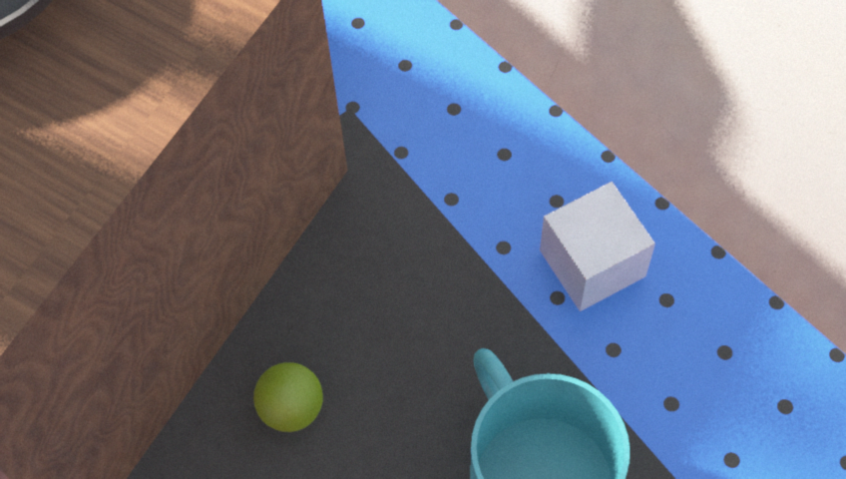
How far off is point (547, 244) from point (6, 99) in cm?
36.2

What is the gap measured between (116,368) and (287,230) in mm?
178

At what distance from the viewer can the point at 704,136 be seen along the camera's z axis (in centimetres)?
122.2

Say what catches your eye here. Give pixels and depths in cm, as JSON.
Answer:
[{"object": "block", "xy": [596, 245], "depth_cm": 87.8}]

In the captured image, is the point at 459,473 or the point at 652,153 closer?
the point at 459,473

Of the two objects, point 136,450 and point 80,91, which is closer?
point 80,91

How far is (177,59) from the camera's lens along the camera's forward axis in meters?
0.722

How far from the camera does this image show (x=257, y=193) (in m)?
0.838

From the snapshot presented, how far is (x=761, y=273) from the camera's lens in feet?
4.294

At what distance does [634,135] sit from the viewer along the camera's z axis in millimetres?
1324

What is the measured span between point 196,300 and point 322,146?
136mm

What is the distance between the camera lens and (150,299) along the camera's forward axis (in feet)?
2.535

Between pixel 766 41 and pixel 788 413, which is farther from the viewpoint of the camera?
pixel 766 41

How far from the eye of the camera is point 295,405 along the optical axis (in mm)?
850

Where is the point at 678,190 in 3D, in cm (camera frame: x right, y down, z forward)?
(24.3, -4.7, 132.7)

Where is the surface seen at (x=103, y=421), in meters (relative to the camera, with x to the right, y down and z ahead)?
(-0.182, 0.104, 0.796)

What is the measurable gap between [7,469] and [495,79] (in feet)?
1.467

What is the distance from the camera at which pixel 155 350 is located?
814 millimetres
